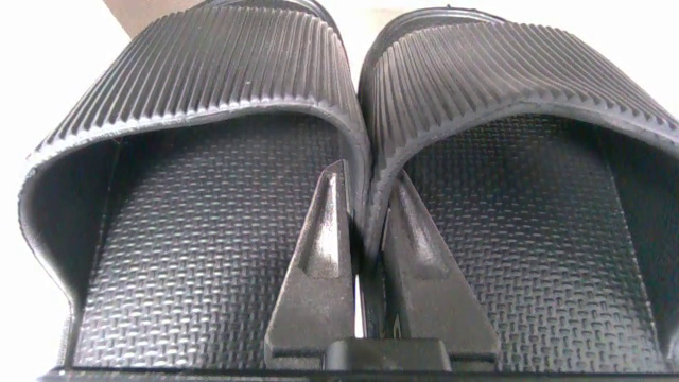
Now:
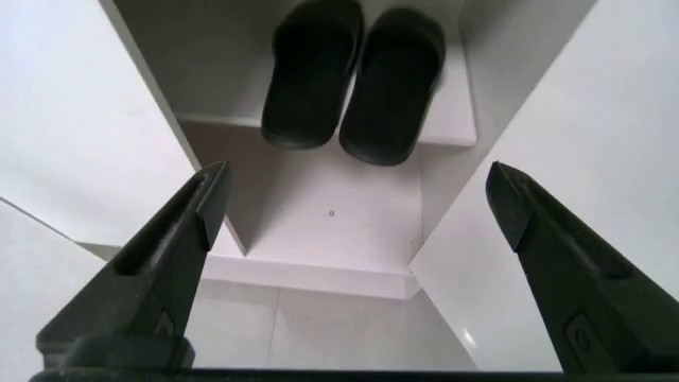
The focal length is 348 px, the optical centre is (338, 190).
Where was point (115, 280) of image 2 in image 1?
on the gripper
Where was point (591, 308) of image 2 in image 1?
on the gripper
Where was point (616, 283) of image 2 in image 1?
on the gripper
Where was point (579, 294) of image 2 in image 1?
on the gripper
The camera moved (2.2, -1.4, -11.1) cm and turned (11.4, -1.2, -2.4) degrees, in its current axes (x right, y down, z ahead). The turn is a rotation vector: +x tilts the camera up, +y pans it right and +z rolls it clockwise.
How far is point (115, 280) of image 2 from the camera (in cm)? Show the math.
In image 1: it moves with the camera, so can't triangulate
Depth by eye ≈ 7.2 cm
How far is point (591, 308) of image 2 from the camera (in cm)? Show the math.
In image 1: it moves with the camera, so can't triangulate
Depth by eye ≈ 7.7 cm
